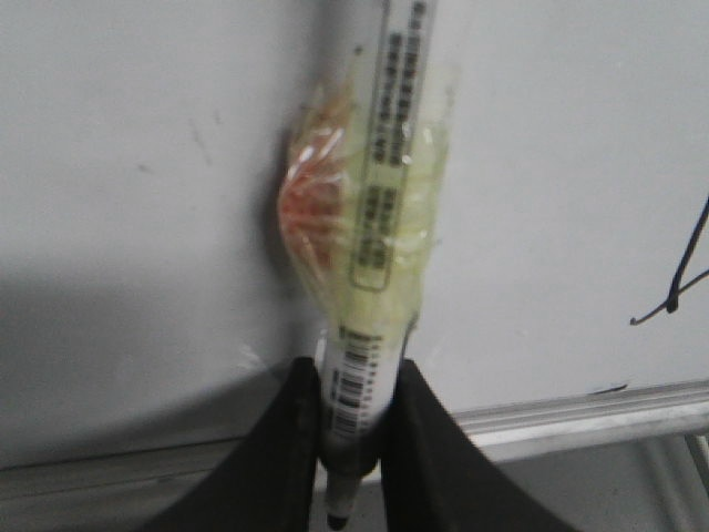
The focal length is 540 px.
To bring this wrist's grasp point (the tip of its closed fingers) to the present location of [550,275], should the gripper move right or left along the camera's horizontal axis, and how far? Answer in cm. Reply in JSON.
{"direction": "right", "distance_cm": 4.9}

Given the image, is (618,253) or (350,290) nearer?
(350,290)

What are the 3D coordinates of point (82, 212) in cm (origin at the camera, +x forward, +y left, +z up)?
(9.9, 4.9, 0.6)

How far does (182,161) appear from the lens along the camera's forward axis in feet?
0.319

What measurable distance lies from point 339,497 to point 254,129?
0.243ft

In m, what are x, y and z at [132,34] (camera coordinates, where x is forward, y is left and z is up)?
(0.086, 0.035, 0.033)

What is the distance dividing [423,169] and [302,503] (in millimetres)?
53

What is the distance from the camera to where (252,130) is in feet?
0.315

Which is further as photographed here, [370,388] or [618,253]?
[618,253]

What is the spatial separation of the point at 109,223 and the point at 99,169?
0.42 inches

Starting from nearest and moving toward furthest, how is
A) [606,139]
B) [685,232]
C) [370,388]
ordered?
[370,388] → [606,139] → [685,232]

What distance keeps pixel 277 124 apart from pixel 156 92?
20 millimetres

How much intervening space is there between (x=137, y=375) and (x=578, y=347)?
0.377 ft

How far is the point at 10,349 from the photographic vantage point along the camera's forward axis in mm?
106

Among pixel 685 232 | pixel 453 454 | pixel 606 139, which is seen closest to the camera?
pixel 453 454

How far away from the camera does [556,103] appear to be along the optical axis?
113 mm

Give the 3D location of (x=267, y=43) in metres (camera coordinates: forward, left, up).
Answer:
(0.092, 0.015, 0.033)

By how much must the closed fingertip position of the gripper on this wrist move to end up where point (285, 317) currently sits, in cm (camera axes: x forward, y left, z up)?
(0.2, 1.5, 1.7)

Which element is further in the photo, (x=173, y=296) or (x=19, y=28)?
(x=173, y=296)

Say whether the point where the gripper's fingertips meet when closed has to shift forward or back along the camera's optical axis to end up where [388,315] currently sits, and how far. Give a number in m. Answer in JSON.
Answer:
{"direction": "back", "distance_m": 0.021}

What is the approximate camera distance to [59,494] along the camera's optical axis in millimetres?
121

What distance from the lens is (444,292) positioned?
0.432 feet

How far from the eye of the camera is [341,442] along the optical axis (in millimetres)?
103

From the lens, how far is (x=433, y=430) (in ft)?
0.279

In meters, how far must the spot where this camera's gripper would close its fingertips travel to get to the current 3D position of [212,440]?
0.039

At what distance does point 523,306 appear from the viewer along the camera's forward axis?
14.1cm

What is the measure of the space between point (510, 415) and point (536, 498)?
3.3 cm
